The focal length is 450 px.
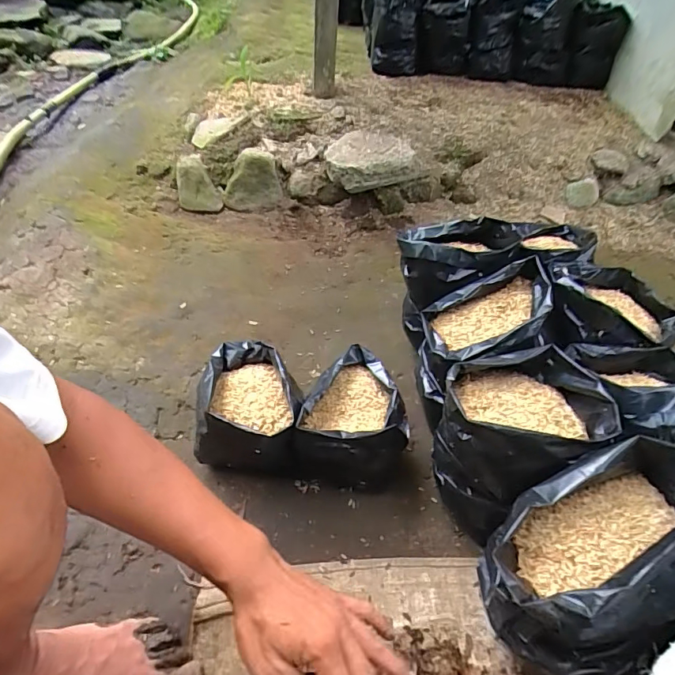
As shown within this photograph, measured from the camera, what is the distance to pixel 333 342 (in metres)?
0.77

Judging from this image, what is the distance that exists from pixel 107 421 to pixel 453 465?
0.37 m

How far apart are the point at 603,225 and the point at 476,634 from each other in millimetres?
898

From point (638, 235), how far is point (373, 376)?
0.79 meters

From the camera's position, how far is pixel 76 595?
496 mm

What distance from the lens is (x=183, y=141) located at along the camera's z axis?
105.6 centimetres

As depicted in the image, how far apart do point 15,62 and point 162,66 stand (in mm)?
407

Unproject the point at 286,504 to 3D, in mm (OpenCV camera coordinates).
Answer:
(-66, 215, 582)

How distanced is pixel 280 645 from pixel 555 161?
1088 mm

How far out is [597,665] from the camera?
0.41m

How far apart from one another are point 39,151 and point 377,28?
870mm

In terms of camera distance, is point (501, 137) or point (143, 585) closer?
point (143, 585)

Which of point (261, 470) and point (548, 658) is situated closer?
point (548, 658)

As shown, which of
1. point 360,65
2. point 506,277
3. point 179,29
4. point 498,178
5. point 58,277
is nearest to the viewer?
point 506,277

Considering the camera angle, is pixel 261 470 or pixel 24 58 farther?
pixel 24 58

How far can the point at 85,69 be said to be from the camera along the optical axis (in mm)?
1336

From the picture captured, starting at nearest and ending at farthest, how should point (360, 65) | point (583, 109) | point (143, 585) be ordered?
point (143, 585)
point (583, 109)
point (360, 65)

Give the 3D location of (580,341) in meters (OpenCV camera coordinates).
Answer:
(0.312, 0.005, 0.581)

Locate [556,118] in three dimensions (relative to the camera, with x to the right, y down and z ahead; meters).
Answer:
(0.536, -0.534, 1.105)

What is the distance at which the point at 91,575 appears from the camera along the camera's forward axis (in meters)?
0.51

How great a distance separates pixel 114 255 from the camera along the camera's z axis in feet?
2.72

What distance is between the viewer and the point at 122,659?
0.44 m

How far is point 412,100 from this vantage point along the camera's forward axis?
3.622ft
